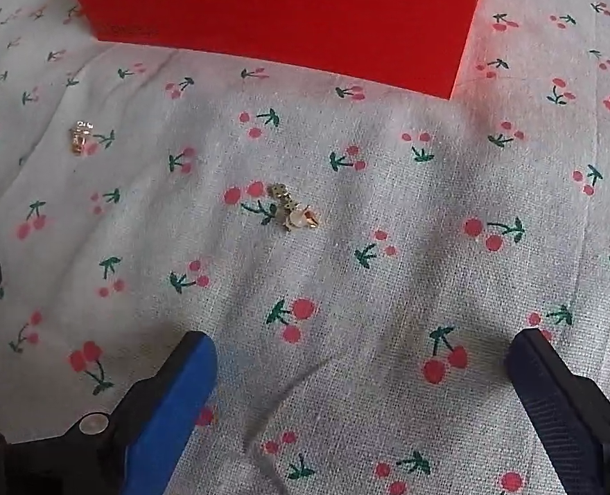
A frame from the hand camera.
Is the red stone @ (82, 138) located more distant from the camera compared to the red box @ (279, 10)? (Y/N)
Y
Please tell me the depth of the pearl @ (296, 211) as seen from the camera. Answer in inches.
5.2 inches
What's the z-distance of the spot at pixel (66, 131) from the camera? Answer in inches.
6.2 inches
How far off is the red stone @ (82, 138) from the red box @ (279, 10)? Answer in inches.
3.7 inches
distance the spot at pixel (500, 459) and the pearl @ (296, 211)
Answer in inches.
3.7 inches
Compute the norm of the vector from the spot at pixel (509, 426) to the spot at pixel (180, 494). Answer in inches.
3.5 inches
